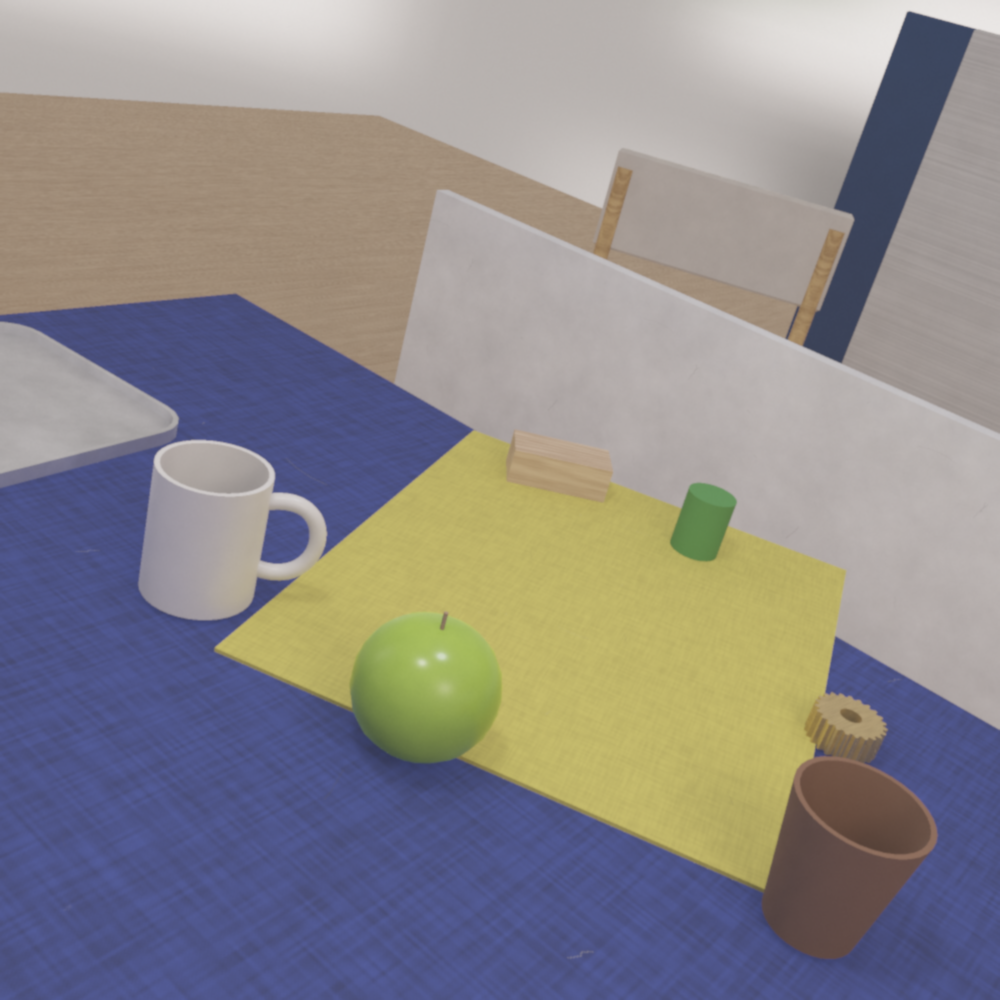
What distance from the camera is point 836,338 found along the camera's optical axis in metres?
3.134

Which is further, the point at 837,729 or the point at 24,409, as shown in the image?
the point at 24,409

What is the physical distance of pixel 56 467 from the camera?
805mm

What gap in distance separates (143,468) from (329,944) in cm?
43.6

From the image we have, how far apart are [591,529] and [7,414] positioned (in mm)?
445

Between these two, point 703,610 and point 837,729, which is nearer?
point 837,729

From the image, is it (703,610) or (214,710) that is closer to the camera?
(214,710)

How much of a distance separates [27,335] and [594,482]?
0.489m

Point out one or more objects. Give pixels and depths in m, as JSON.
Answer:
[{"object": "mug", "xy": [215, 530], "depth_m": 0.667}, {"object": "gear", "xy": [845, 728], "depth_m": 0.724}]

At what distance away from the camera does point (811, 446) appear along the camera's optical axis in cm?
117.3

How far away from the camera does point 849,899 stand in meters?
0.547

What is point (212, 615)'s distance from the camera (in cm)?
69.5

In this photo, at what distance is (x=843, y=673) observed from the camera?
0.829m

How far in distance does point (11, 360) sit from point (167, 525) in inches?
14.17

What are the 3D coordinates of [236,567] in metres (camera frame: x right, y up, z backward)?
(-0.154, -0.039, -0.688)

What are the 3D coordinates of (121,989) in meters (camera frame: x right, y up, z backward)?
(-0.150, -0.194, -0.466)

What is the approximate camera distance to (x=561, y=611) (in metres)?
0.804

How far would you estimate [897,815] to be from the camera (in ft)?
1.910
